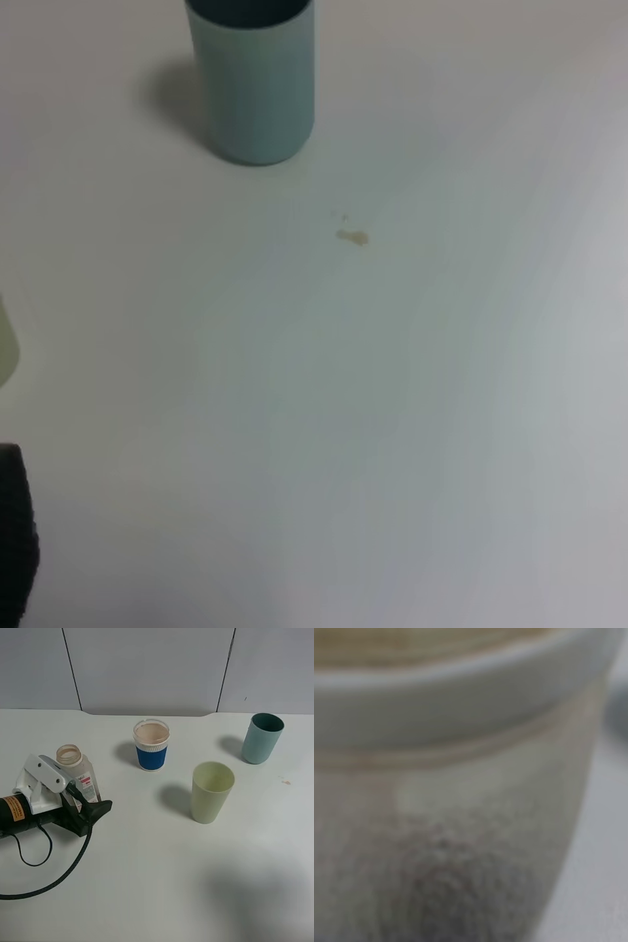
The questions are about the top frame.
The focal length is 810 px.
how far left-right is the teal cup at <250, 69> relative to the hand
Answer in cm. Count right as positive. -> -4.7
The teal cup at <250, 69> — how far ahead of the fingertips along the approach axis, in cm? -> 34.7
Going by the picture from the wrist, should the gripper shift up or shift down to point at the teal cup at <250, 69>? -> up
